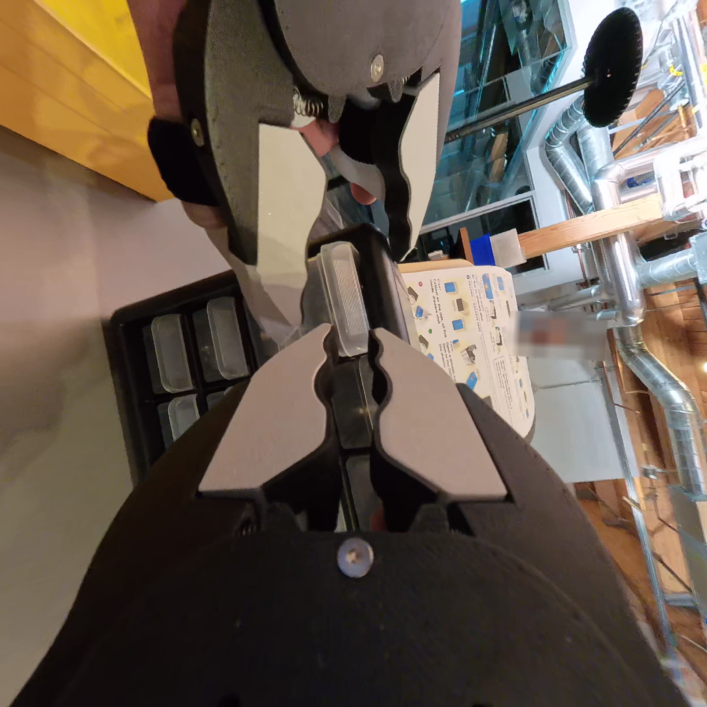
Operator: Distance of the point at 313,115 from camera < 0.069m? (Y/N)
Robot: N
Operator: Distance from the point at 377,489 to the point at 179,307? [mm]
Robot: About 192mm
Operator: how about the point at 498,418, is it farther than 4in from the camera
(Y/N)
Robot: N
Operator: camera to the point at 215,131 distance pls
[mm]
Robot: About 73mm
